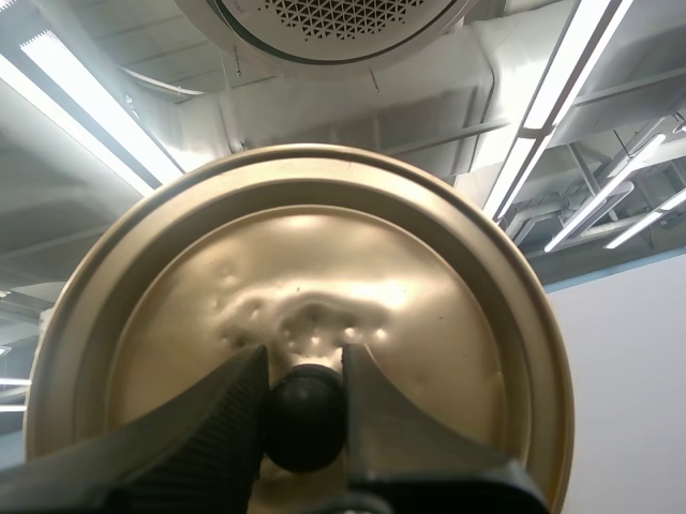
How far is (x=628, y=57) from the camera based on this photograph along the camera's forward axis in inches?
78.72

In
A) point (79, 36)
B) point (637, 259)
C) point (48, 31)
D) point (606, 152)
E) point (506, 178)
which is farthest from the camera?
point (637, 259)

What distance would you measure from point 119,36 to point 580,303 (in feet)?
7.46

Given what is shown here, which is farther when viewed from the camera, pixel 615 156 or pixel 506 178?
pixel 615 156

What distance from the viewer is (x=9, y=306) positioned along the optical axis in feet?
11.61

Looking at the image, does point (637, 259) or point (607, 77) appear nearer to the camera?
point (607, 77)

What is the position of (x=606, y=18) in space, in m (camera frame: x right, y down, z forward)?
(0.934, -0.869, 1.509)

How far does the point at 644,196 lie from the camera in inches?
180.26

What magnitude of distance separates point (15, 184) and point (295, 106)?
1447mm

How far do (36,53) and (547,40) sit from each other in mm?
2091

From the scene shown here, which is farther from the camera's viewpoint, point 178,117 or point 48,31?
point 178,117

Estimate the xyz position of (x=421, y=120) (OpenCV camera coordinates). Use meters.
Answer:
(0.371, -0.708, 2.175)

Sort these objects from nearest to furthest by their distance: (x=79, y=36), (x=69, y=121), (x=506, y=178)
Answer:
(x=69, y=121) < (x=79, y=36) < (x=506, y=178)

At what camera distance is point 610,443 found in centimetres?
51.9

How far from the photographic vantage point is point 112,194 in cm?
226.5

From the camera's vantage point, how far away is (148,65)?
83.98 inches

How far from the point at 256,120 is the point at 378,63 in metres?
0.83

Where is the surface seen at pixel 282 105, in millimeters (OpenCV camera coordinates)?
(-329, -726, 2005)

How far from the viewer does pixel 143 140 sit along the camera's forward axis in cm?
165.3

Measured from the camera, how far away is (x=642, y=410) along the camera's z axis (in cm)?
52.5

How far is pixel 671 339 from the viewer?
1.775ft

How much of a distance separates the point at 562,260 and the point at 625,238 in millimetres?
715

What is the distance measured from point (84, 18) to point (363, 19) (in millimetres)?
1425
